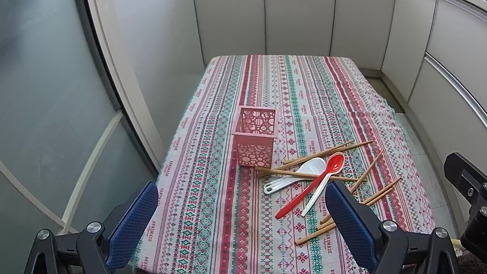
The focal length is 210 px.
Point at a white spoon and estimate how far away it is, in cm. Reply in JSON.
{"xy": [314, 166], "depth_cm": 40.9}
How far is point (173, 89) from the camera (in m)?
0.910
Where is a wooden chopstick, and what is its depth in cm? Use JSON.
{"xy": [265, 170], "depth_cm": 40.4}
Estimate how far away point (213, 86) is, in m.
0.673
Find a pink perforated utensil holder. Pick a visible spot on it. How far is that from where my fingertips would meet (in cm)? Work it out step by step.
Where the fingertips would meet: pixel (242, 178), depth ≈ 13.1 cm
Pink perforated utensil holder: pixel (255, 127), depth ≈ 44.1 cm
Forward = object depth − fingertip depth = 44.1 − 13.1 = 31.0 cm
Right of the fingertips ≈ 2.7 cm
Down from the fingertips ≈ -2.6 cm
Distance = √(forward² + right² + down²) = √(31.0² + 2.7² + (-2.6)²) = 31.2 cm
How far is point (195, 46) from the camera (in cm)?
115.9
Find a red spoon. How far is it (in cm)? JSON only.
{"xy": [335, 163], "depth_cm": 40.1}
